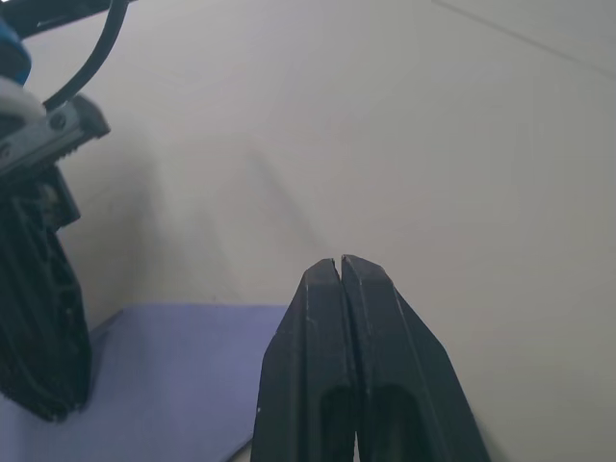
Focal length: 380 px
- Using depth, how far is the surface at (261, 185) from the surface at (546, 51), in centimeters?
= 17.1
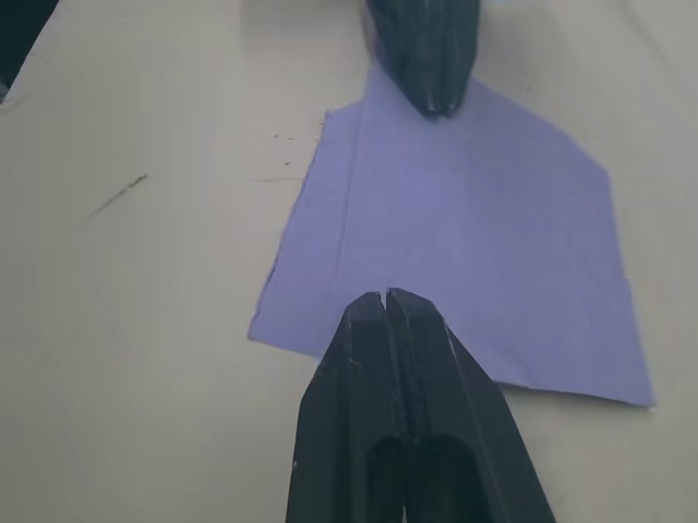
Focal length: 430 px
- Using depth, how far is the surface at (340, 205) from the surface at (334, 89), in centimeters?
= 4.9
